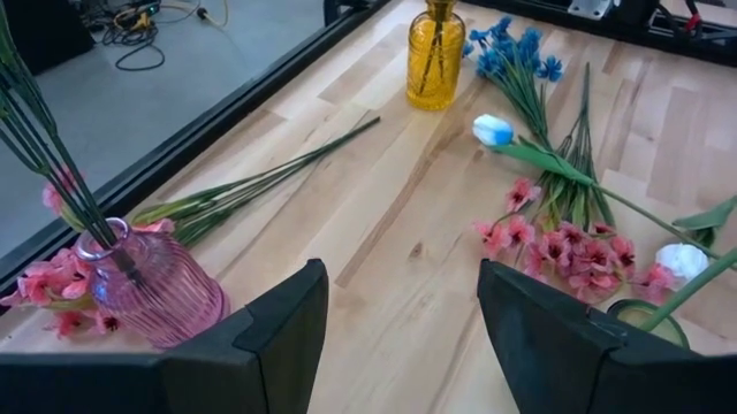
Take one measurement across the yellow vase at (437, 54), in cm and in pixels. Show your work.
True span ≈ 6.0 cm
Edge pixels: (409, 53), (461, 56)
Span in the image = sqrt((461 - 409)^2 + (56 - 53)^2) = 52 px
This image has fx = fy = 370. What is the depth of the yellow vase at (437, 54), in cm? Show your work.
Distance from the camera = focal length * true span / span in the image = 370 * 6.0 / 52 = 42.7 cm
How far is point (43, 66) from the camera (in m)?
2.044
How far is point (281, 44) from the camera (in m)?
2.172
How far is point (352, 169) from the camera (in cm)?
41.8
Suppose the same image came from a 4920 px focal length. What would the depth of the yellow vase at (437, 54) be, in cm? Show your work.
Distance from the camera = focal length * true span / span in the image = 4920 * 6.0 / 52 = 567.7 cm
